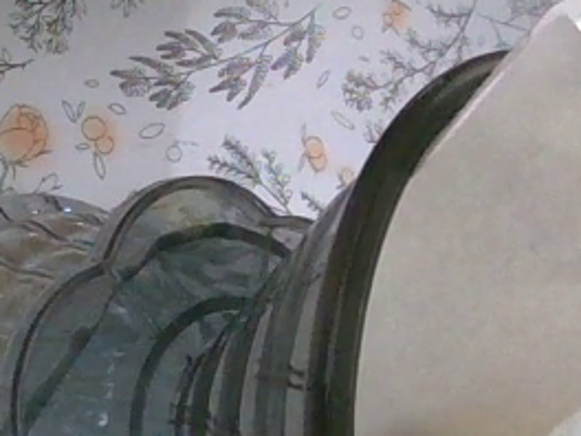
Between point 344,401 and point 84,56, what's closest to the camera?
Point 344,401
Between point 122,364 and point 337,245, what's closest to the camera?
Point 337,245
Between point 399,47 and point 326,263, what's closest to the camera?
Point 326,263
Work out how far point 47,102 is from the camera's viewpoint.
25.8 centimetres
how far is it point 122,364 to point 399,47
27.2 centimetres
